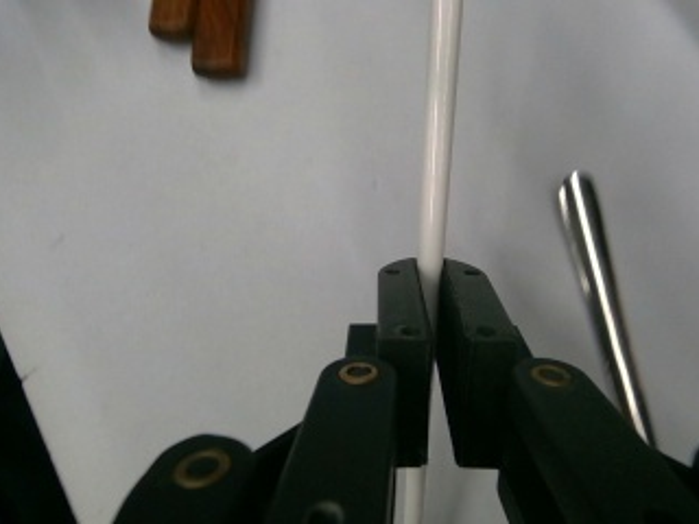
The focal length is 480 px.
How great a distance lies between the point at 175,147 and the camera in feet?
0.515

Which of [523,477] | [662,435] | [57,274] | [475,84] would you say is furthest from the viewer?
[57,274]

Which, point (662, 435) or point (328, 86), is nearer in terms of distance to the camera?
point (662, 435)

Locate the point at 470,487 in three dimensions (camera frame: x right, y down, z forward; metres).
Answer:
(0.031, 0.058, 0.120)

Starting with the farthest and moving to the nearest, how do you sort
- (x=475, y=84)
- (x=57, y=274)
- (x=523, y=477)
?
1. (x=57, y=274)
2. (x=475, y=84)
3. (x=523, y=477)

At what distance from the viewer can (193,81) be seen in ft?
0.520

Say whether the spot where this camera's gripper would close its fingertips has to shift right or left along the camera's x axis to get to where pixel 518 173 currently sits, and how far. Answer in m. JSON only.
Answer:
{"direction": "right", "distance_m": 0.033}

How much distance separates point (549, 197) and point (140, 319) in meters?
0.129

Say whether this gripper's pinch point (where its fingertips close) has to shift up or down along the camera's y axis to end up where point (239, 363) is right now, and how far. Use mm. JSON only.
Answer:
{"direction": "down", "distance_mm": 24}

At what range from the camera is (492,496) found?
12.4 centimetres

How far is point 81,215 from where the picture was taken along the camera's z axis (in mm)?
161

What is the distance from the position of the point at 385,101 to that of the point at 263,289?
2.68 inches

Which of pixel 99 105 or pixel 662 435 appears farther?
pixel 99 105

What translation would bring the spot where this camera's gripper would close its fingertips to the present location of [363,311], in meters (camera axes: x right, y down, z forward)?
(-0.012, 0.008, 0.027)

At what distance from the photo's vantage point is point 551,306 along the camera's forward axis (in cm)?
12.8

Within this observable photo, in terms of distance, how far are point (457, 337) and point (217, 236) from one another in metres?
0.095

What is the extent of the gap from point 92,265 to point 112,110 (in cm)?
5.2

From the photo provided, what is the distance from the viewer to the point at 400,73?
145 mm

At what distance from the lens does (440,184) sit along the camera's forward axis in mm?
89

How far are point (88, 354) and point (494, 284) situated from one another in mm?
127

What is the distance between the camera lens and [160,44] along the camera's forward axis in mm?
163

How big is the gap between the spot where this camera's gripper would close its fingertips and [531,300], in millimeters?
39

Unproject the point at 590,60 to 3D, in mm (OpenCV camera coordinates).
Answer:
(70, -59, 133)

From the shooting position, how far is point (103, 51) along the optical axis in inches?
6.58

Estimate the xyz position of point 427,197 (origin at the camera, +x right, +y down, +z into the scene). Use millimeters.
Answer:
(15, -12, 91)
